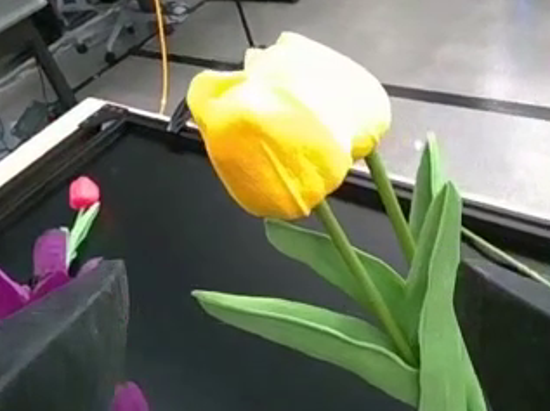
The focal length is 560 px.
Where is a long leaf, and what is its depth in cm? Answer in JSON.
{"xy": [311, 328], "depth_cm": 17.2}
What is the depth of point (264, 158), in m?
0.14
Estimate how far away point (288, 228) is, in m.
0.17
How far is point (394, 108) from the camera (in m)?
2.21
